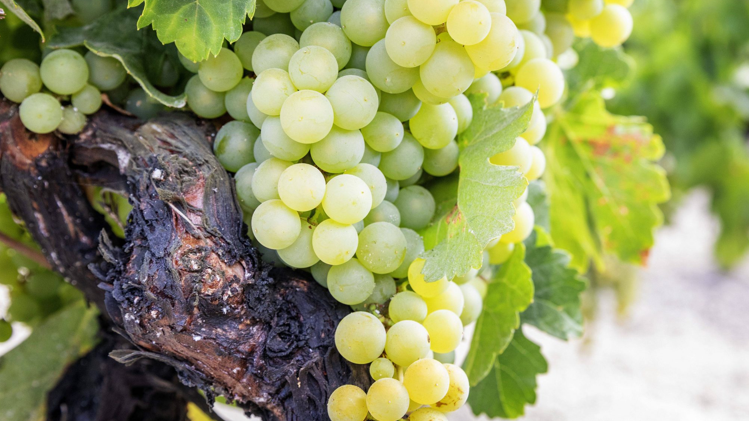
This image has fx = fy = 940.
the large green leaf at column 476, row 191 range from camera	28.3 cm
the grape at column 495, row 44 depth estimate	27.4 cm
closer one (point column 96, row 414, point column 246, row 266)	point column 246, row 266
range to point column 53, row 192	32.0 cm
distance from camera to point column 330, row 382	28.4 cm
